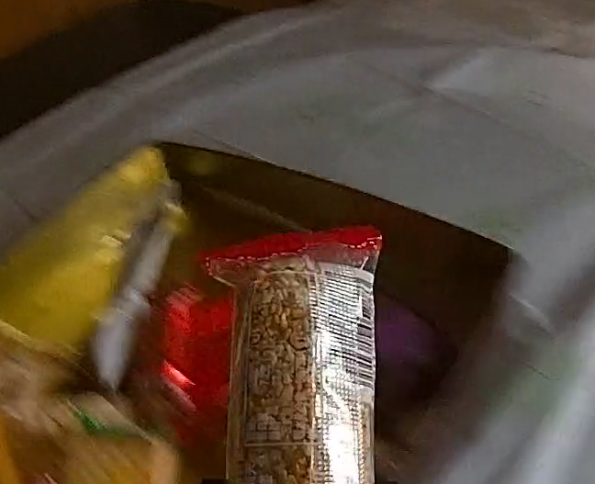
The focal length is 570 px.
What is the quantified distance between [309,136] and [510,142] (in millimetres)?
162

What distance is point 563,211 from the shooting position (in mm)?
362

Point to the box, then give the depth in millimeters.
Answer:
[45,275], 350 millimeters

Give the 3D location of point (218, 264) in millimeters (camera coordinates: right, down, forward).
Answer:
(-18, 5, 126)

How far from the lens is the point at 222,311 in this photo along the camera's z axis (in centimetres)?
29.5

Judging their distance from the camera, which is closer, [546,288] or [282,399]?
[282,399]

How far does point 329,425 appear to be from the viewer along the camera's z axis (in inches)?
3.93

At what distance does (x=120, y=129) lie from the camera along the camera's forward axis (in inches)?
20.63

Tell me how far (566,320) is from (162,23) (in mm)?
705

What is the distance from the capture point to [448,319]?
304 mm

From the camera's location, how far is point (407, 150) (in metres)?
0.434

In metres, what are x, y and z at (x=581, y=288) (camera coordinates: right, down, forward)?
(0.173, 0.023, 0.313)

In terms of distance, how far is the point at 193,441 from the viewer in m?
0.247

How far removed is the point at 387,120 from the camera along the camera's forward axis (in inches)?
18.33

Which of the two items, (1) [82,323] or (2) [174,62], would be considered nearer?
(1) [82,323]

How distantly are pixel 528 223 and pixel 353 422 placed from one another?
0.968ft

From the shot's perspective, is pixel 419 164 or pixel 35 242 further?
pixel 419 164

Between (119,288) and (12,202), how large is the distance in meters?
0.205
